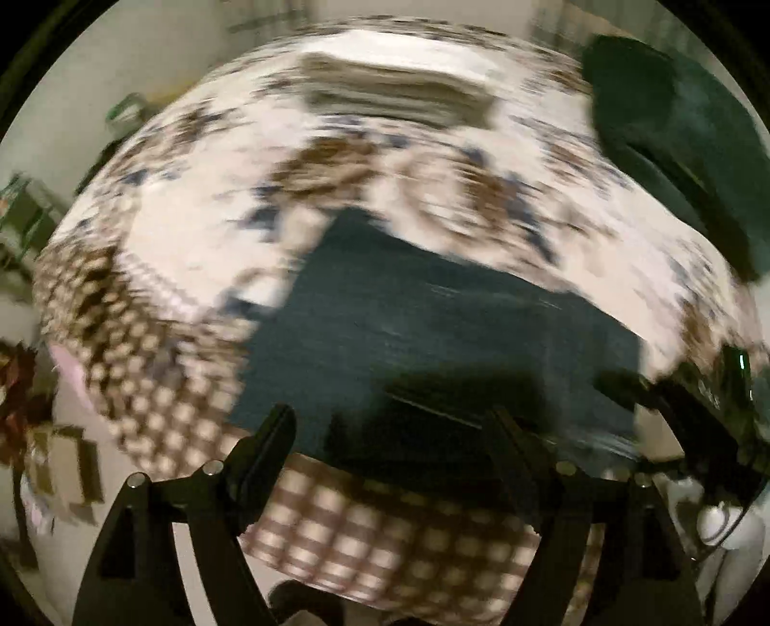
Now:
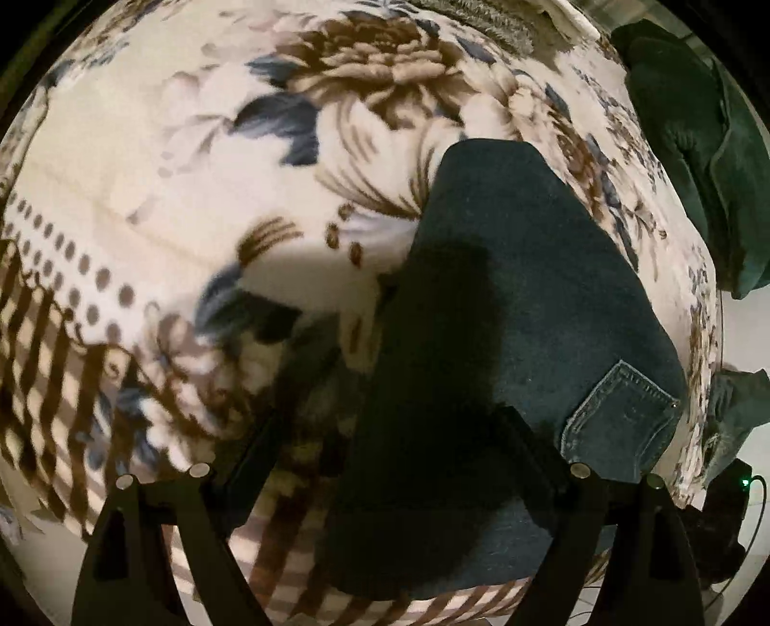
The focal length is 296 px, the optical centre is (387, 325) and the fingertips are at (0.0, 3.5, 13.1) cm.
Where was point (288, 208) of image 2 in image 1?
[262, 262]
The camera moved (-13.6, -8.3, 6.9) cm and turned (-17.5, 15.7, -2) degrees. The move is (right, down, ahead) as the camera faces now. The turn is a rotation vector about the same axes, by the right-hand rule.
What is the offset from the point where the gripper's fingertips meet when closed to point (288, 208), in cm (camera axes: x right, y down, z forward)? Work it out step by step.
Match in image 1: (262, 262)
Lens distortion: too large to triangulate
Estimated depth ≈ 12.3 cm
Right of the camera ≈ -4.5 cm
Down from the camera ≈ -5.4 cm
Offset = (right, down, depth) - fingertips = (-4.5, -5.4, 12.3) - (0.0, 3.5, 13.1) = (-4.5, -8.9, -0.8) cm
Between the fingers? no
